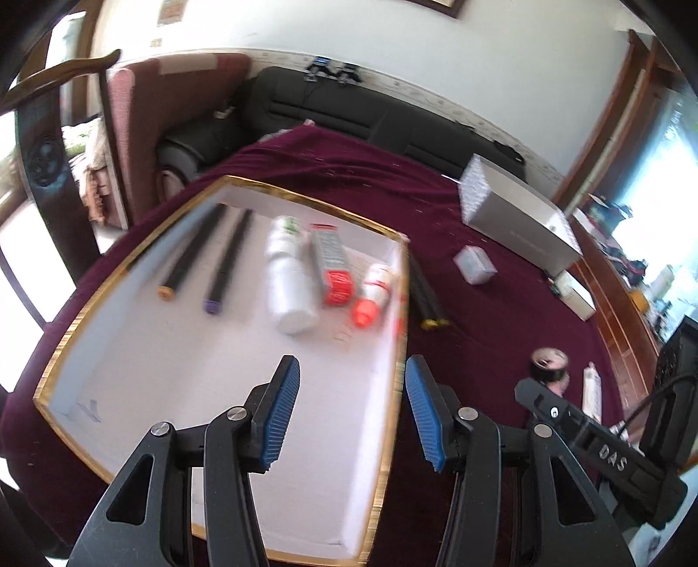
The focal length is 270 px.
What's the length of the vector from pixel (357,345) to pixel (404,445), in centimetres? Answer in JSON.

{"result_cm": 9.7}

Which of these is closer to the viewer: pixel (220,397) or pixel (357,345)? Answer in JSON.

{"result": "pixel (220,397)"}

Which is closer to where the photo was taken from, pixel (525,380) or pixel (404,445)? Answer in JSON.

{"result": "pixel (525,380)"}

Not the pixel distance, the real one: how far is pixel (220,397) from pixel (525,380), in centimetres? Answer in JSON.

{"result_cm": 21.7}

How far back from the lens is pixel (392,466), in centimetres? Answer in JSON.

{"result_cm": 17.4}

